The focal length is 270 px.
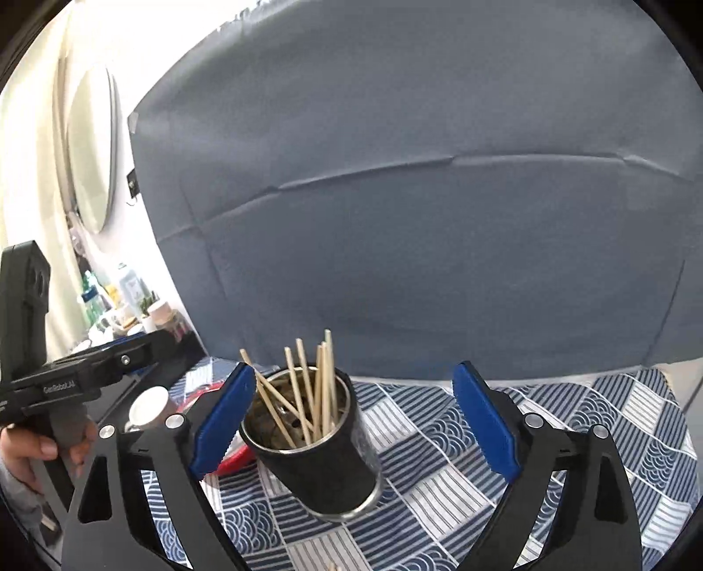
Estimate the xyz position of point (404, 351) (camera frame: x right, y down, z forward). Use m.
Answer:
(0.078, 0.085, 0.380)

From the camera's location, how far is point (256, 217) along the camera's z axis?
1.153ft

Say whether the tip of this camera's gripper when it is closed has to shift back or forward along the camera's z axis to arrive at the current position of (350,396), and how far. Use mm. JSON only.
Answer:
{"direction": "forward", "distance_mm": 80}

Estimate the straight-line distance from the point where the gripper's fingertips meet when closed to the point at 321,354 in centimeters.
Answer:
11.7

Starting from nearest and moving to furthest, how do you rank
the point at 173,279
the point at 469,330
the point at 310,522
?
the point at 310,522 → the point at 469,330 → the point at 173,279

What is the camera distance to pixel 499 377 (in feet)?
1.13

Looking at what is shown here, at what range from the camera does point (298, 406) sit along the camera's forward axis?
9.40 inches

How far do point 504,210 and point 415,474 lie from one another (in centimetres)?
31.7

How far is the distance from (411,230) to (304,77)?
0.736ft

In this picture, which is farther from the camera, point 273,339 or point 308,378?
point 273,339

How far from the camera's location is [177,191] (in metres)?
0.39

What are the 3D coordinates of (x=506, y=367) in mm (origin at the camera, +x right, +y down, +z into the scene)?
(224, 108, 334)

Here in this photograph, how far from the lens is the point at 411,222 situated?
28.5cm

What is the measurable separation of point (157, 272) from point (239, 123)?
0.44 metres

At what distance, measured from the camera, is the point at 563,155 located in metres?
0.19

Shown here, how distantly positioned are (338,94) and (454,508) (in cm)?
47.6

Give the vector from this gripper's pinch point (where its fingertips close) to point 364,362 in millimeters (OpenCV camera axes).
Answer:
(21, 74, 290)

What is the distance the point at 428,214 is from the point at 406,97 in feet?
0.43

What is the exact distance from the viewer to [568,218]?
0.21 metres

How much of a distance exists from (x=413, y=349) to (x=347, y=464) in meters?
0.21

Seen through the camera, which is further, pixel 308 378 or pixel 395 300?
pixel 395 300

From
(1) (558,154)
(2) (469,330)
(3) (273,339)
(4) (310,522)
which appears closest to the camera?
(1) (558,154)

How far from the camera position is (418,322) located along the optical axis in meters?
0.35

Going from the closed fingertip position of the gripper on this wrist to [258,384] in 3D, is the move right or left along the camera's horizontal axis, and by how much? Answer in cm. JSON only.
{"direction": "left", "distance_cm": 8.8}

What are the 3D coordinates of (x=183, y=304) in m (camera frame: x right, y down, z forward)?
(-0.391, 0.028, 0.549)

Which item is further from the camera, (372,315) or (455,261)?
(372,315)

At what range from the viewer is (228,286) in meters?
0.45
